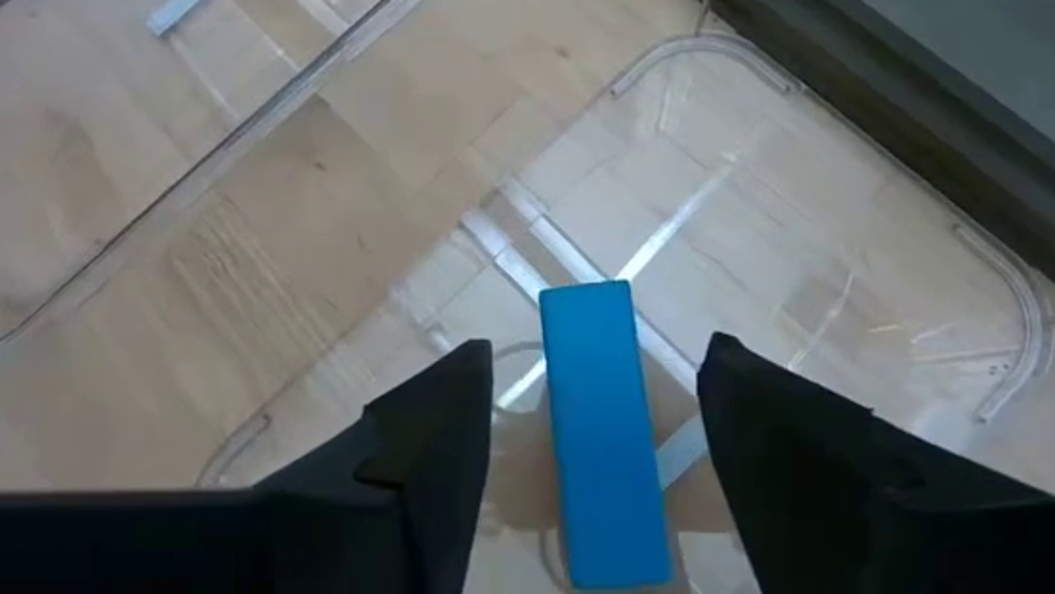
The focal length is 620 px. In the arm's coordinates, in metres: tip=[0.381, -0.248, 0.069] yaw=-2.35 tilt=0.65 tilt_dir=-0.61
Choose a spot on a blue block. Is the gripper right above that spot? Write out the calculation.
Blue block: at (610, 491)
Going straight down, the gripper lands at: (610, 379)
Gap right in the image ≈ -0.001 m
Gap up in the image ≈ -0.026 m
Image right, in the arm's axes = (cos(yaw), sin(yaw)) = (cos(-2.35), sin(-2.35)) = (-0.703, -0.711)
Image up, in the arm's axes = (-sin(yaw), cos(yaw)) = (0.711, -0.703)
Move = gap right * image right + gap up * image up = -0.001 * (-0.703, -0.711) + (-0.026) * (0.711, -0.703) = (-0.018, 0.019) m
Goal = tip + move = (0.381, -0.248) + (-0.018, 0.019) = (0.363, -0.229) m
Length of the move = sqrt((-0.018)^2 + 0.019^2) = 0.026 m
Lined up (within 0.02 m)? 0.026 >= 0.02, so no
